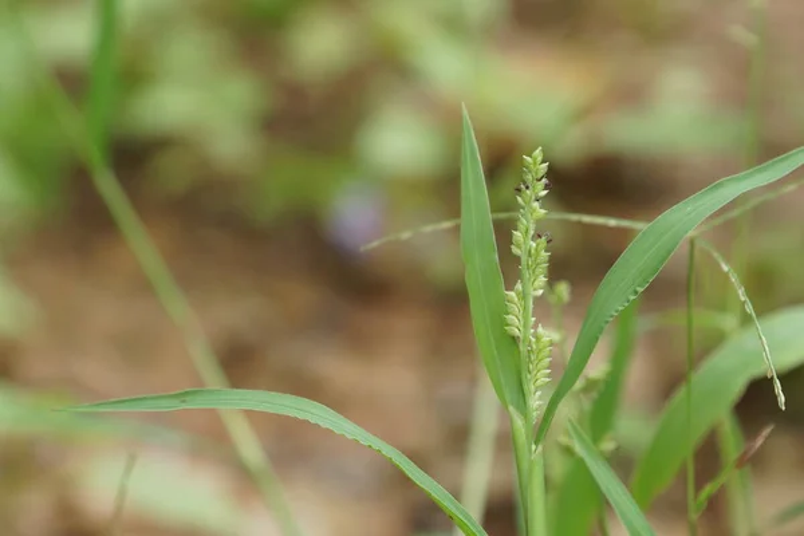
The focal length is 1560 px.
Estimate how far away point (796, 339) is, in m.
0.413
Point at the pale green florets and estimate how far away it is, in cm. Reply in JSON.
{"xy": [532, 280], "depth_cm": 31.3}
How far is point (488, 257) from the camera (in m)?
0.334
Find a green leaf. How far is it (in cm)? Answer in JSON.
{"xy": [485, 278], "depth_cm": 33.3}
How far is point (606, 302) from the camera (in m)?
0.322
